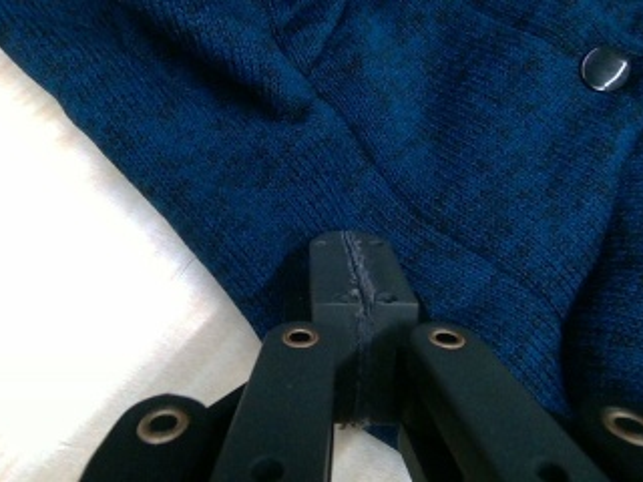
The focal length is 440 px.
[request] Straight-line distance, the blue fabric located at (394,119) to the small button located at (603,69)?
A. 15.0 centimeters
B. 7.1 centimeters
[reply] B. 7.1 centimeters
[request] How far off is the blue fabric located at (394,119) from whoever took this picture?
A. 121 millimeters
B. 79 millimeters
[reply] A. 121 millimeters
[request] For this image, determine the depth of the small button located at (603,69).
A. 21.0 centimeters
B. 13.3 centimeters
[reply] B. 13.3 centimeters
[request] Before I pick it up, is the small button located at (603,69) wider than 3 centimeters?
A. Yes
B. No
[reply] B. No
